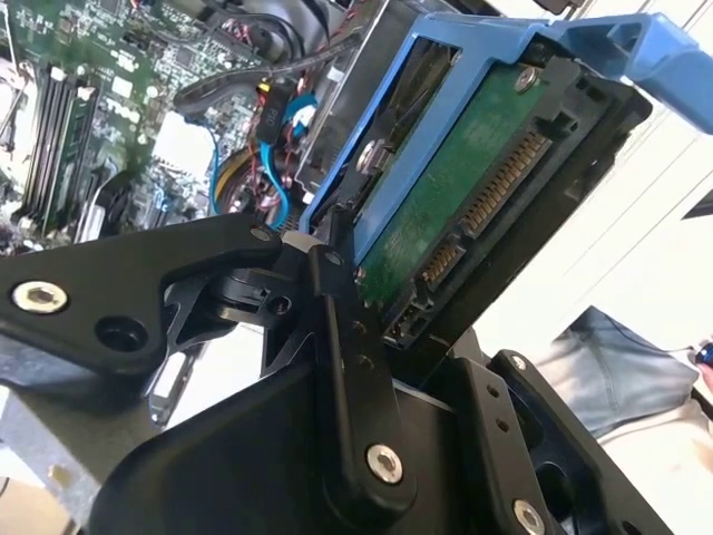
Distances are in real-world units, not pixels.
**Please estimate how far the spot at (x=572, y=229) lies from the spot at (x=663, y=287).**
~29.1 cm

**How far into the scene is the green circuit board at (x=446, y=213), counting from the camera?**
~10.6 cm

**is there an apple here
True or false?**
false

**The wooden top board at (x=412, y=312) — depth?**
no wooden top board in view

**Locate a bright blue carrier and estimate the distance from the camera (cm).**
(x=479, y=44), 11.6 cm

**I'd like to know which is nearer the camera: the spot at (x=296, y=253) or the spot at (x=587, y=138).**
the spot at (x=587, y=138)

